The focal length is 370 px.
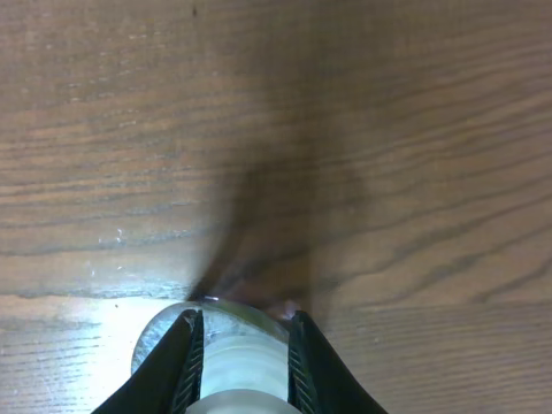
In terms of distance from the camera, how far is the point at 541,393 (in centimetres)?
24.2

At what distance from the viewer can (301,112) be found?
0.697 ft

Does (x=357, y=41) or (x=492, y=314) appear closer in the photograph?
(x=357, y=41)

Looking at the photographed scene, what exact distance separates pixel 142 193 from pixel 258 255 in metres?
0.08

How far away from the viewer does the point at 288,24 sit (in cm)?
20.7

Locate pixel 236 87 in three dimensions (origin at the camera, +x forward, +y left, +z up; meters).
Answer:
(0.208, 0.023, 0.067)

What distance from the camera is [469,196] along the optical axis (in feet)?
0.74

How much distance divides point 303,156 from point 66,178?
0.14 metres

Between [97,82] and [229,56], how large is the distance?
0.08 m

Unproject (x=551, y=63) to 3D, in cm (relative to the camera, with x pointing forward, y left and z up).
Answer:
(22.2, -15.4, 8.0)

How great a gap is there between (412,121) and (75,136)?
19.2cm

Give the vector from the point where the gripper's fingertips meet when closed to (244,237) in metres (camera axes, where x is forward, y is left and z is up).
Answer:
(0.123, 0.010, 0.017)

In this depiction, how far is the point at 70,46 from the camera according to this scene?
7.77 inches

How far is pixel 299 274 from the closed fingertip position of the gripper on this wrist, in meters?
0.13

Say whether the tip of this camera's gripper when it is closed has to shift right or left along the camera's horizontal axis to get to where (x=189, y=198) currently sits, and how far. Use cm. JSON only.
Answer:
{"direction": "left", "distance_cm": 4.2}

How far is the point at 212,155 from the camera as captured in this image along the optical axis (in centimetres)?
21.1

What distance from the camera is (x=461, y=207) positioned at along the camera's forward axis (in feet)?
0.74

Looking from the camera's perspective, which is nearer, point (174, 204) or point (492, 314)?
point (174, 204)

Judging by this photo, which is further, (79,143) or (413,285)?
(413,285)

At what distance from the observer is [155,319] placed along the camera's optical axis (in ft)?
0.71

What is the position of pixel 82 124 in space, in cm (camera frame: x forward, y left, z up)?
(20.2, 11.0, 4.7)

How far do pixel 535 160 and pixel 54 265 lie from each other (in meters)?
0.29

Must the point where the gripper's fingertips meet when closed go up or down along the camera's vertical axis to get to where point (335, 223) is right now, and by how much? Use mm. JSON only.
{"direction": "up", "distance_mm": 25}

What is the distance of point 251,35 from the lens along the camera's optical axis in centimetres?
20.6

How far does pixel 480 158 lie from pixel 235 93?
0.14 m
